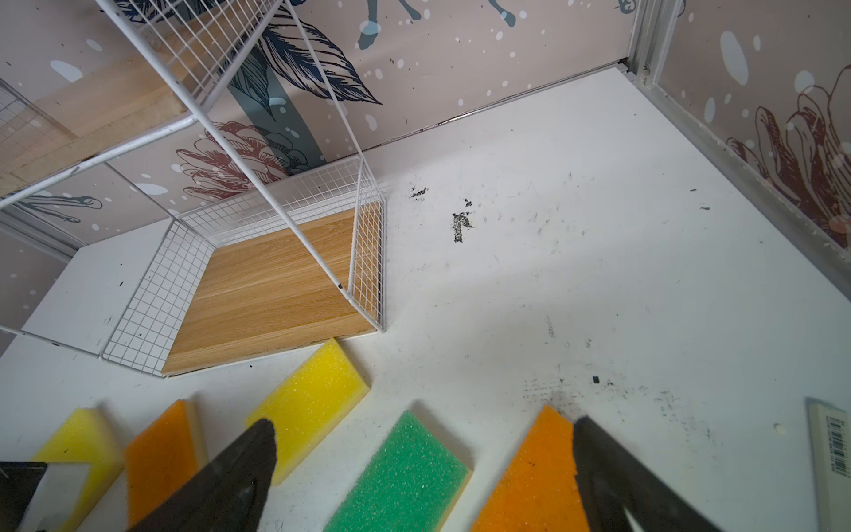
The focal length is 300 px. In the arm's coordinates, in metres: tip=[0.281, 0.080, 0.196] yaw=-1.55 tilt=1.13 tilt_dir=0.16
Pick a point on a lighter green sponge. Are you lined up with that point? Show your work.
Lighter green sponge: pixel (403, 495)
Spot straight below the gripper: (485, 474)
Gap right in the image ≈ -0.062 m
Gap up in the image ≈ -0.013 m
Image right, in the arm's axes = (cos(yaw), sin(yaw)) = (cos(-1.55), sin(-1.55)) = (0.021, -1.000)
Image up, in the arm's axes = (-sin(yaw), cos(yaw)) = (1.000, 0.021)
Move = gap right * image right + gap up * image up = -0.062 * (0.021, -1.000) + (-0.013) * (1.000, 0.021) = (-0.014, 0.062) m
Goal = tip + move = (0.281, 0.080) + (-0.014, 0.062) = (0.267, 0.142) m
Length of the move = sqrt((-0.014)^2 + 0.062^2) = 0.064 m
Lined up (within 0.02 m)? 0.064 >= 0.02, so no
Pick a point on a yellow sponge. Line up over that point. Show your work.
Yellow sponge: pixel (308, 403)
Spot straight below the gripper: (485, 474)
Gap right in the image ≈ -0.162 m
Gap up in the image ≈ 0.056 m
Image right, in the arm's axes = (cos(yaw), sin(yaw)) = (cos(-1.55), sin(-1.55)) = (0.021, -1.000)
Image up, in the arm's axes = (-sin(yaw), cos(yaw)) = (1.000, 0.021)
Move = gap right * image right + gap up * image up = -0.162 * (0.021, -1.000) + 0.056 * (1.000, 0.021) = (0.053, 0.163) m
Goal = tip + move = (0.281, 0.080) + (0.053, 0.163) = (0.334, 0.243) m
Length of the move = sqrt(0.053^2 + 0.163^2) = 0.171 m
Lined up before the move (within 0.02 m)? 0.171 >= 0.02, so no
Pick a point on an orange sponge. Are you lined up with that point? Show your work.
Orange sponge: pixel (533, 501)
Spot straight below the gripper: (485, 474)
Gap right in the image ≈ 0.033 m
Gap up in the image ≈ -0.016 m
Image right, in the arm's axes = (cos(yaw), sin(yaw)) = (cos(-1.55), sin(-1.55)) = (0.021, -1.000)
Image up, in the arm's axes = (-sin(yaw), cos(yaw)) = (1.000, 0.021)
Move = gap right * image right + gap up * image up = 0.033 * (0.021, -1.000) + (-0.016) * (1.000, 0.021) = (-0.015, -0.033) m
Goal = tip + move = (0.281, 0.080) + (-0.015, -0.033) = (0.266, 0.047) m
Length of the move = sqrt((-0.015)^2 + (-0.033)^2) = 0.036 m
Lined up (within 0.02 m)? 0.036 >= 0.02, so no
